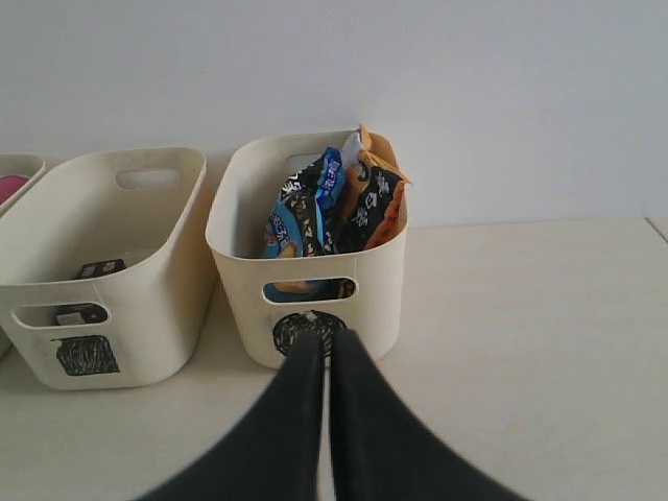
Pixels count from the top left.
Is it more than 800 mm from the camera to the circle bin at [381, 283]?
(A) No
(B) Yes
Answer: (A)
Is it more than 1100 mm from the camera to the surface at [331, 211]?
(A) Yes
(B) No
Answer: (B)
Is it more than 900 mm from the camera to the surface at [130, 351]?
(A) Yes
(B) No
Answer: (B)
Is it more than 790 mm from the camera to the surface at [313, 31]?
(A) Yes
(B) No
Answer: (B)
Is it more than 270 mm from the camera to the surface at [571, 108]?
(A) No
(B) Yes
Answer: (B)
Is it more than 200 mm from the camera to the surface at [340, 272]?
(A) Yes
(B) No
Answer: (A)
